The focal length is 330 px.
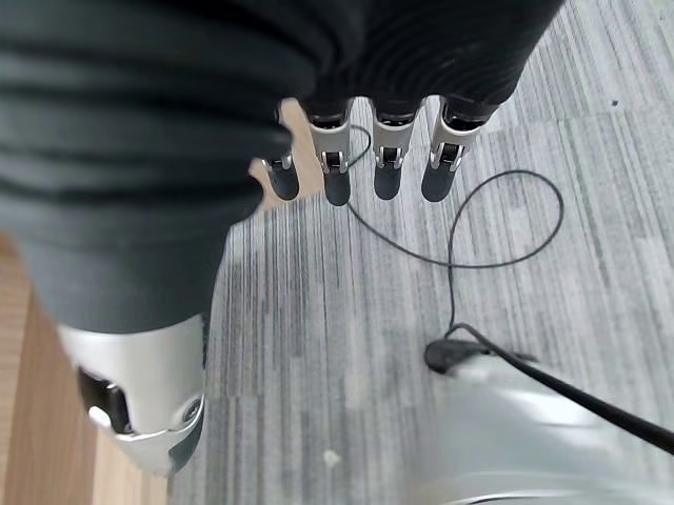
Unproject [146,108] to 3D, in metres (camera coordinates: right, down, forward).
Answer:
(-0.023, -0.021, 0.044)

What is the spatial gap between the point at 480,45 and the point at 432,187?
0.109 metres

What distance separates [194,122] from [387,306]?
0.613 meters

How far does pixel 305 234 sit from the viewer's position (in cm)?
72.3

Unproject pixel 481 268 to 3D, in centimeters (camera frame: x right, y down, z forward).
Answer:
(29.7, -0.2, 61.0)

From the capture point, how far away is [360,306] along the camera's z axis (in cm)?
65.0

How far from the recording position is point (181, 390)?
70mm

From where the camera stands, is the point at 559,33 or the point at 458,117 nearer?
the point at 458,117

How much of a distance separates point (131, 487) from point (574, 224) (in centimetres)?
92.9

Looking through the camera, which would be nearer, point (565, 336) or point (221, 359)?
point (565, 336)

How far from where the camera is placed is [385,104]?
10.1 cm

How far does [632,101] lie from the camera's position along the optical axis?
24.41 inches

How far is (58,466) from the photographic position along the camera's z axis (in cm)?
64.4

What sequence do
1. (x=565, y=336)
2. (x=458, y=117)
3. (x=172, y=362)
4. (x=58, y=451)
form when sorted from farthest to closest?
(x=58, y=451) → (x=565, y=336) → (x=458, y=117) → (x=172, y=362)

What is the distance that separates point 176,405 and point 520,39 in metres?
0.104

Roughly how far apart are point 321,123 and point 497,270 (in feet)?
1.928

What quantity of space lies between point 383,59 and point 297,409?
646mm

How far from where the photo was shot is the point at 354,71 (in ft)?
0.231

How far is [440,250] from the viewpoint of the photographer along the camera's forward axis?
25.07 inches

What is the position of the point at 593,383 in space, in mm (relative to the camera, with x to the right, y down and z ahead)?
(434, 180, 526)

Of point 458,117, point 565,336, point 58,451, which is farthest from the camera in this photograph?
point 58,451

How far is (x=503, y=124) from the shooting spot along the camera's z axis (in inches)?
26.33
